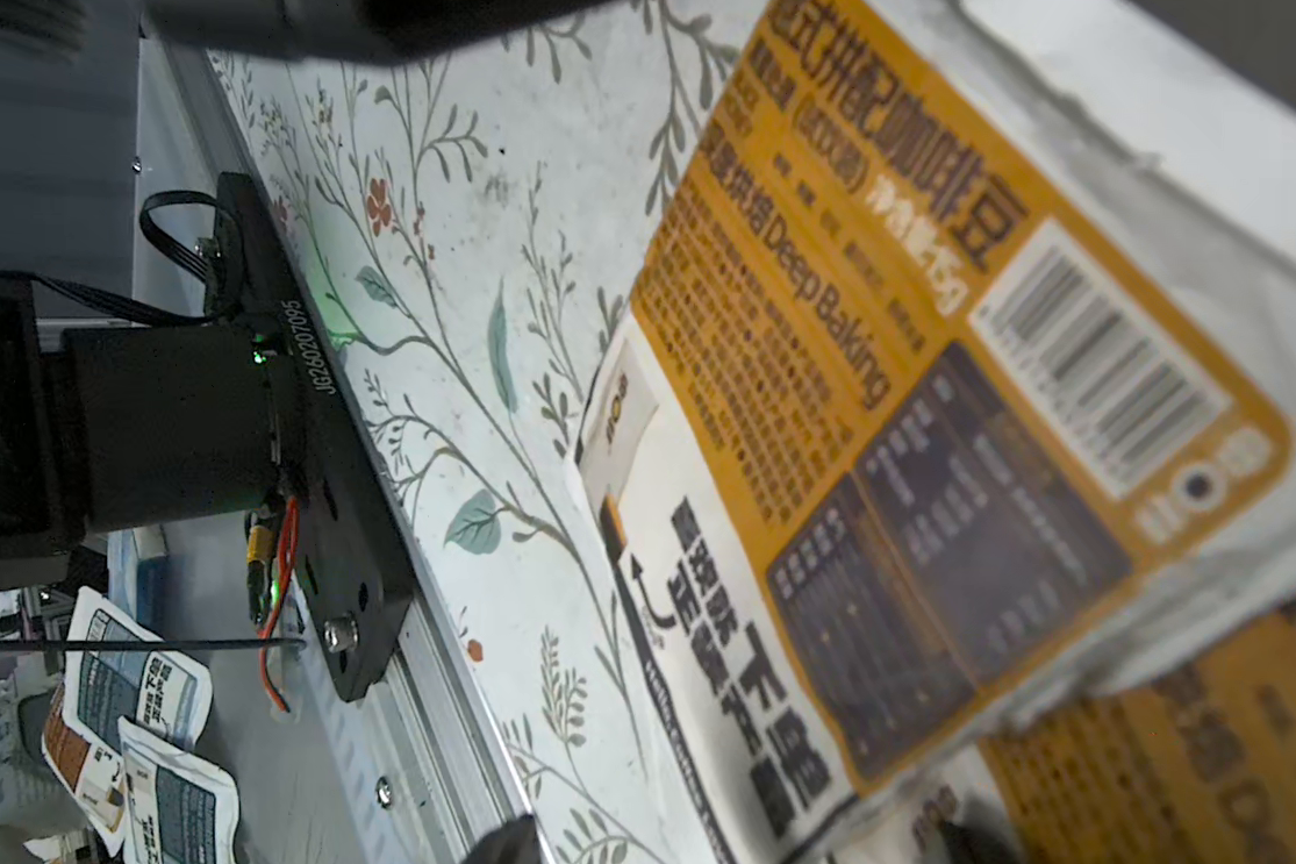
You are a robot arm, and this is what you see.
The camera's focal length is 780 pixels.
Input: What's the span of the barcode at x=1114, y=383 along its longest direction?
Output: 0.9 inches
